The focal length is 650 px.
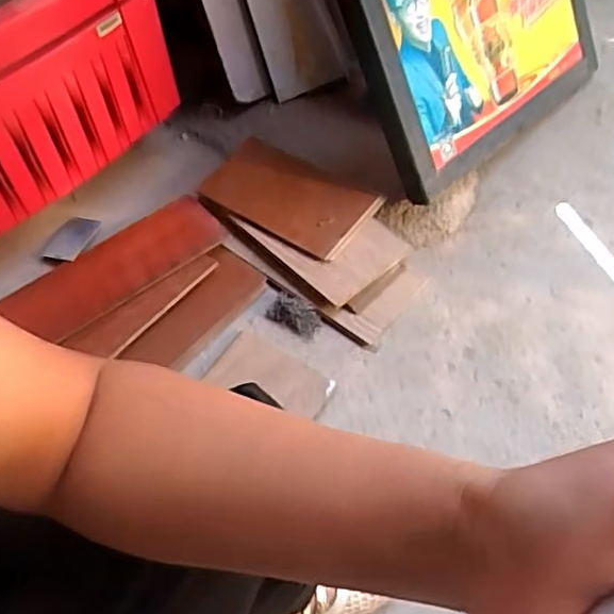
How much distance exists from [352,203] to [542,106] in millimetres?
431

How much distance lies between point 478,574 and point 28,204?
0.93 m

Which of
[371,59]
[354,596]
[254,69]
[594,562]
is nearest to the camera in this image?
[594,562]

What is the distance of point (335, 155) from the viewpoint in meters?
1.16

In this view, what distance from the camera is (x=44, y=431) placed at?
0.28m

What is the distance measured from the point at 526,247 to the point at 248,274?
45.3 cm

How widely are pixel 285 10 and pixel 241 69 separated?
0.516 feet

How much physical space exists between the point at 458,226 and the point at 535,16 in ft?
1.39

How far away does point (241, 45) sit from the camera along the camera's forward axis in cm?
126.2

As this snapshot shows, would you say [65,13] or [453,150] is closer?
[65,13]

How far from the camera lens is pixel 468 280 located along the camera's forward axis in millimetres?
1046

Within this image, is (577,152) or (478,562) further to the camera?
(577,152)

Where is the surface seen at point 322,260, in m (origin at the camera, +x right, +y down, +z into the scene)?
(0.024, -0.078, 1.026)

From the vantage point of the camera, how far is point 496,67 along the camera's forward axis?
3.667ft

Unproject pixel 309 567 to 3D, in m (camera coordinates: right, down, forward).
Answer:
(0.000, 0.108, 0.283)

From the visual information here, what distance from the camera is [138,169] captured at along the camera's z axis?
126.4 centimetres

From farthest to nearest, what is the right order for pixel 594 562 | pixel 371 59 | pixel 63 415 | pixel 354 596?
pixel 371 59 > pixel 354 596 > pixel 63 415 > pixel 594 562

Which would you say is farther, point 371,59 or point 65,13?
point 371,59

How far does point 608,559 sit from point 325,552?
0.11 meters

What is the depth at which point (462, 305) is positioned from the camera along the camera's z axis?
1015 mm

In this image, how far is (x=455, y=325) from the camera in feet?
3.27

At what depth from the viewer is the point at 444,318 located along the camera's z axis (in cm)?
100.4

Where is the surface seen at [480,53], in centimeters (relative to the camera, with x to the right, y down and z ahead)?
(29.6, -43.9, 109.7)
